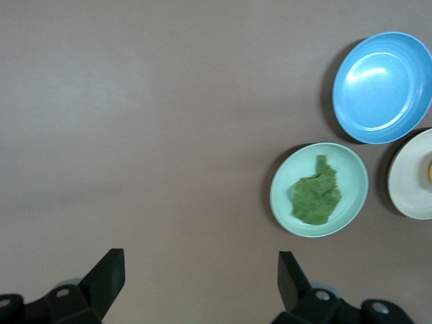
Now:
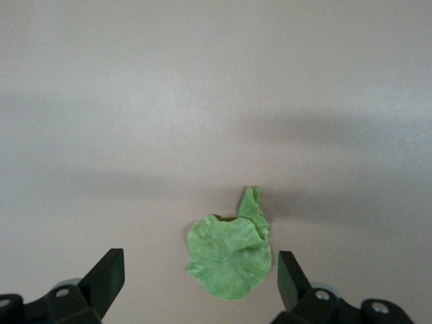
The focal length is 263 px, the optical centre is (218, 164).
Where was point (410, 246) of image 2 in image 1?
[227, 104]
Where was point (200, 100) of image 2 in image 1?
[65, 36]
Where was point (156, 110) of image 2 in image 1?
[36, 49]
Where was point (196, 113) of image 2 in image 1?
[65, 46]
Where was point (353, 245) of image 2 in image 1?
[194, 113]
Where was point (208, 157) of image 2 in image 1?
[83, 75]
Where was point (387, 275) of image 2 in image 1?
[220, 127]
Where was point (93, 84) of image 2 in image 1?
out of view
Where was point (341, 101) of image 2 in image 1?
[157, 18]
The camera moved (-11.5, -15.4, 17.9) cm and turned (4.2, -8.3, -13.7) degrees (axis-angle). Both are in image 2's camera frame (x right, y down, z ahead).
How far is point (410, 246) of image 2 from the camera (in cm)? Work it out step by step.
Match in image 1: (227, 104)
Lens distortion: small
Corrected for the turn = (227, 104) rotated by (-4.2, 8.3, 13.7) degrees = (277, 131)
Disparity in x = 277 − 410 = -133 px
Pixels from centre = 277 − 218 = 59 px
Depth = (focal length × move right − pixels from centre × move ahead) ÷ disparity = (263 × (-11.5) − 59 × 17.9) ÷ (-133) = (-3024.5 − 1056.1) ÷ (-133) = -4080.6 ÷ (-133) = 30.7 cm
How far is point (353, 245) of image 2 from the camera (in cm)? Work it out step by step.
Match in image 1: (194, 113)
Lens distortion: small
Corrected for the turn = (194, 113) rotated by (-4.2, 8.3, 13.7) degrees = (242, 133)
Disparity in y = 133 − 245 = -112 px
Pixels from centre = 133 − 164 = -31 px
Depth = (focal length × move down − pixels from centre × move ahead) ÷ disparity = (263 × (-15.4) − (-31) × 17.9) ÷ (-112) = (-4050.2 − (-554.9)) ÷ (-112) = -3495.3 ÷ (-112) = 31.2 cm
